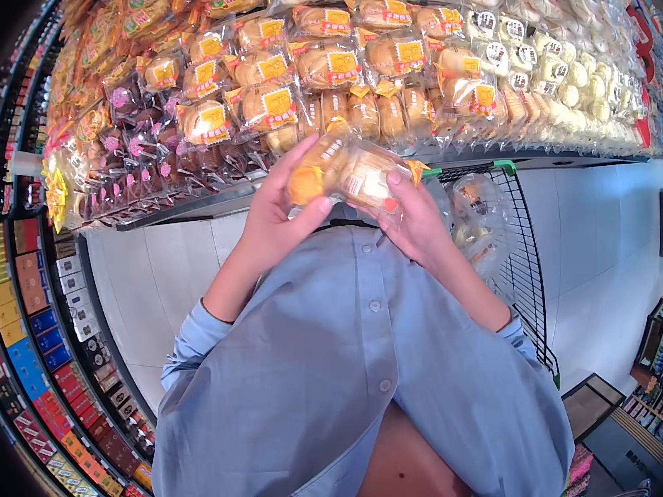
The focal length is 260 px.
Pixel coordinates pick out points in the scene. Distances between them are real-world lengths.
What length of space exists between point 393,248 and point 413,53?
29.2cm

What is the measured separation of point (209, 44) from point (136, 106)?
0.684 ft

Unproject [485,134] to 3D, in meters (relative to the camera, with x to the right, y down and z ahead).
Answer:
(0.326, -0.245, 0.435)

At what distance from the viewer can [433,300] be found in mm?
279

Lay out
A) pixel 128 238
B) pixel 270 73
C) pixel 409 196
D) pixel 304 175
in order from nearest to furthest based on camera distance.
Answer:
pixel 304 175
pixel 409 196
pixel 270 73
pixel 128 238

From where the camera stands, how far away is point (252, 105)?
0.309 metres

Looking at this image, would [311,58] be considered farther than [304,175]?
Yes

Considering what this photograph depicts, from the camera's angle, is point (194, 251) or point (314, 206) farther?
point (194, 251)

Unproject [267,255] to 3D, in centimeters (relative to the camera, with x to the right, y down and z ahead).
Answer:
(-6.9, 0.8, 26.9)

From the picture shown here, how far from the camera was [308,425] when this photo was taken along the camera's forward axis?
0.157 m

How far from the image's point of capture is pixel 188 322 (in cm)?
30.7

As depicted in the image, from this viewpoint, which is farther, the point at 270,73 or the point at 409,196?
the point at 270,73

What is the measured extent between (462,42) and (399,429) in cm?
58.6

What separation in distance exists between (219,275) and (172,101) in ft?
1.158

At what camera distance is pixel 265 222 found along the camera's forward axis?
10.29 inches

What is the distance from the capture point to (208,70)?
285 mm

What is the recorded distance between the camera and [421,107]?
1.143ft

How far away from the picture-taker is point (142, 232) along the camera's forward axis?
136.8 cm

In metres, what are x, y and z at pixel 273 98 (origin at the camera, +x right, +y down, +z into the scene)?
(-0.083, -0.205, 0.302)

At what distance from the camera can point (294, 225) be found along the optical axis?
0.255 m

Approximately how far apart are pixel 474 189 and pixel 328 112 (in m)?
0.640

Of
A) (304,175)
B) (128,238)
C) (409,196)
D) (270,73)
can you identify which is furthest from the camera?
(128,238)

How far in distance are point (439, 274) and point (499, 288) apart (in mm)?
700
